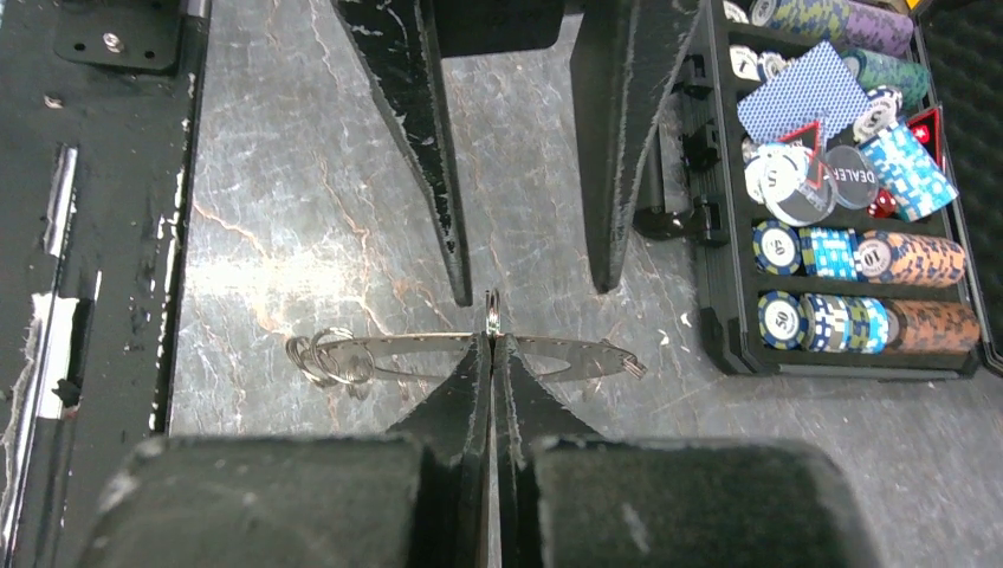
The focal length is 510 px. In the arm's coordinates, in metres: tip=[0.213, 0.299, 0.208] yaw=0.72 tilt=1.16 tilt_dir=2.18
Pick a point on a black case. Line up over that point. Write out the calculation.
Black case: pixel (725, 213)
Where the gripper would land: (424, 388)
Offset right in the image ≈ 0.197 m
Offset up in the image ≈ 0.118 m
Image right, in the arm's axes = (cos(yaw), sin(yaw)) = (cos(0.72), sin(0.72)) = (0.752, 0.659)
Image up, in the arm's axes = (-sin(yaw), cos(yaw)) = (-0.659, 0.752)
Move = offset right × image right + offset up × image up = 0.197 × (0.752, 0.659) + 0.118 × (-0.659, 0.752) = (0.070, 0.219) m
Target = tip + move = (0.213, 0.299) + (0.070, 0.219) = (0.283, 0.518) m
Length of the move = √(0.070² + 0.219²) = 0.230 m
Lined up to begin with (within 0.02 m)? 0.230 ≥ 0.02, so no
